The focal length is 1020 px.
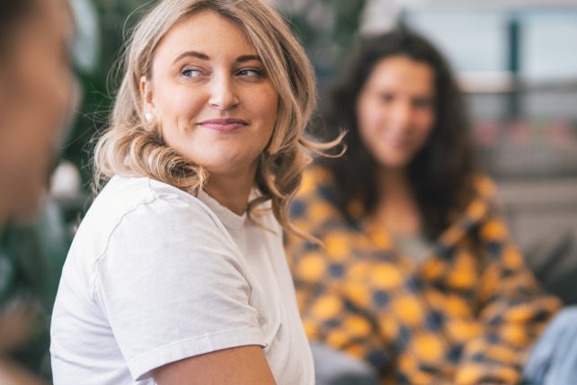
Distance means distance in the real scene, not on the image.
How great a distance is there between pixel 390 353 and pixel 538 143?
1086 millimetres

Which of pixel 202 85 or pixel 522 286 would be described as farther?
pixel 522 286

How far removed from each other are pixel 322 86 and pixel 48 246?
101cm

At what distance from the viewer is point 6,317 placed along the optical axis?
0.76 meters

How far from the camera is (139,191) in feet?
3.15

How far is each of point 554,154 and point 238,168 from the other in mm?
1917

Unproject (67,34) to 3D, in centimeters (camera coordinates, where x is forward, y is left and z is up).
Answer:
(73, 16, 11)

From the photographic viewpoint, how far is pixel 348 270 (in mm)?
1938

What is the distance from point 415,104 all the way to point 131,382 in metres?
1.30

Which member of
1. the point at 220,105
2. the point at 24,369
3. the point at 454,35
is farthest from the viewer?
the point at 454,35

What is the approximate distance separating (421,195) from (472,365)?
440mm

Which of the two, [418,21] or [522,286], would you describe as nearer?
[522,286]

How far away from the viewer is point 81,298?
0.96 metres

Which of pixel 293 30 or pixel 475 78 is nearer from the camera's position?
pixel 293 30

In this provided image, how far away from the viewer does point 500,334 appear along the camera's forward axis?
6.31ft

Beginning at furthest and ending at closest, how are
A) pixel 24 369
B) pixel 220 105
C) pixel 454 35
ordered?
pixel 454 35 → pixel 24 369 → pixel 220 105

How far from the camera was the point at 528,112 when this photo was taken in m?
2.71

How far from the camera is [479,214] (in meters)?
2.09

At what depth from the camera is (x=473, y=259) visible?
206 cm

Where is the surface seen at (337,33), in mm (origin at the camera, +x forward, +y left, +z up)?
(4009, -192, 624)

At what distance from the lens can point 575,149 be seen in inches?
109

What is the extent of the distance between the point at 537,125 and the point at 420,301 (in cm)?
99

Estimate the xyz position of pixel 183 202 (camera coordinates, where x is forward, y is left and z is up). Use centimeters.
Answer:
(96, 10, -1)
